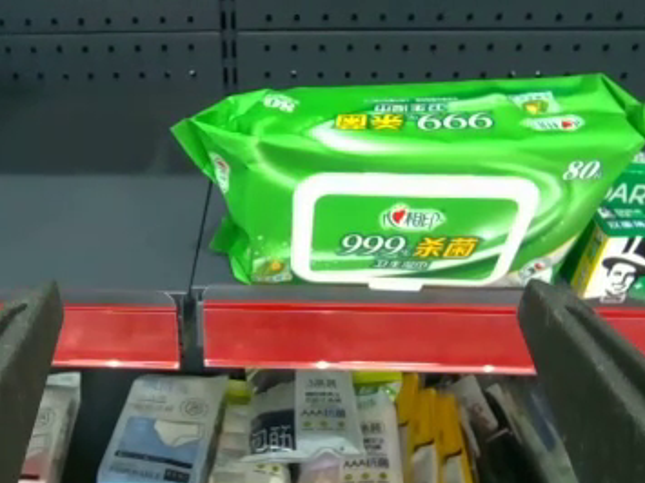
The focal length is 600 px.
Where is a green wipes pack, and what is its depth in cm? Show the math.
Pixel: (416, 177)
Edge pixels: (221, 194), (619, 176)
Apparent size = sqrt((619 - 221)^2 + (194 - 176)^2) = 398 px
Actual size: about 18.7 cm
Depth = focal length * actual size / apparent size = 600 * 18.7 / 398 = 28.2 cm
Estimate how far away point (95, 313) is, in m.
0.357
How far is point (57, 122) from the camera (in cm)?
52.3
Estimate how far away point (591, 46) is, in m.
0.510
